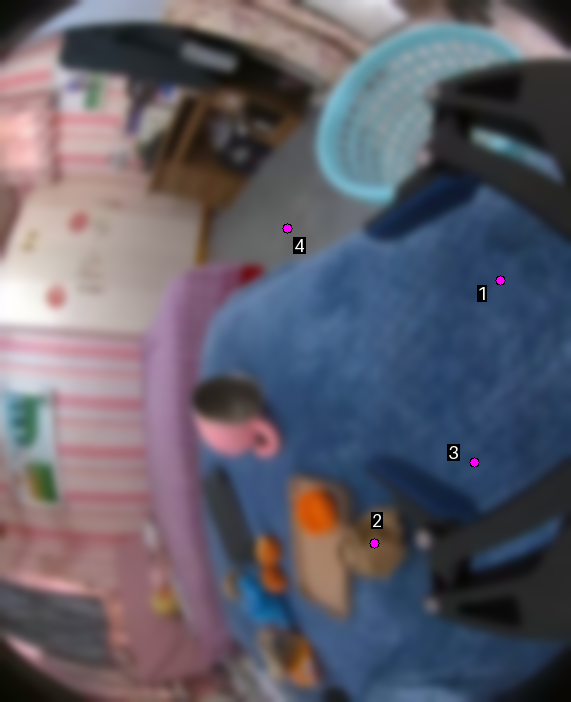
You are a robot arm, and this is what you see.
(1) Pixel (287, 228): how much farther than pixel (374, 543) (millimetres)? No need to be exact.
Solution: Approximately 1127 millimetres
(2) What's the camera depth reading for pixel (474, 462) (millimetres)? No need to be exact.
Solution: Approximately 109 millimetres
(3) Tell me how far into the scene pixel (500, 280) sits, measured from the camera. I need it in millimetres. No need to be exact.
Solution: Approximately 103 millimetres
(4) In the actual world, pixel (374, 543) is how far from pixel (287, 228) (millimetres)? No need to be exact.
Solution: Approximately 1336 millimetres
